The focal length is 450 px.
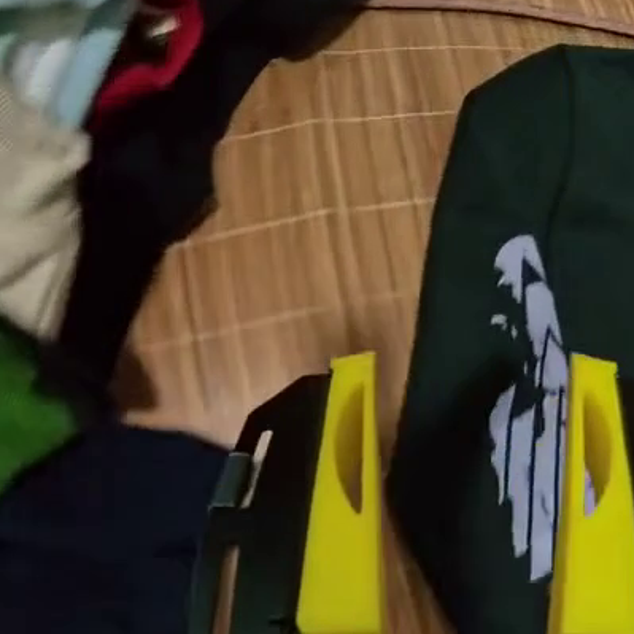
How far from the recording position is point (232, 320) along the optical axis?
26.7cm

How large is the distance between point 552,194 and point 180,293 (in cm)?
27.5

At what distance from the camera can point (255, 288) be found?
269 mm

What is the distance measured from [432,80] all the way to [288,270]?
18.4 centimetres

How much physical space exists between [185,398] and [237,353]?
4.0cm

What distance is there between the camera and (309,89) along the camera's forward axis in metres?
0.304

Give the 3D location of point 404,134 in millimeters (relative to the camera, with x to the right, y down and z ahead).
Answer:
(54, -127, 295)

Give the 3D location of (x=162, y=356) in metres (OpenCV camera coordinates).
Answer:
(-0.092, 0.021, 0.264)

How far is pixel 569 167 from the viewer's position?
1.023ft

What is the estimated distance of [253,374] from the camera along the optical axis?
26.1cm

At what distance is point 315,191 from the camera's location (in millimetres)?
281

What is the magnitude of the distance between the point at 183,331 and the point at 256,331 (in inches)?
1.76

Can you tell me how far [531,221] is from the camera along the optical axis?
0.976 feet

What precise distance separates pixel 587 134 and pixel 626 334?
0.585ft

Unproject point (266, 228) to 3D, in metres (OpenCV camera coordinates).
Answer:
(-0.032, -0.053, 0.276)

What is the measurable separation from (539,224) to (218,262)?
22.5 centimetres

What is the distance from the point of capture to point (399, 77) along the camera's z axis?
1.002 feet

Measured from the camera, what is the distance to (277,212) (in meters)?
0.278
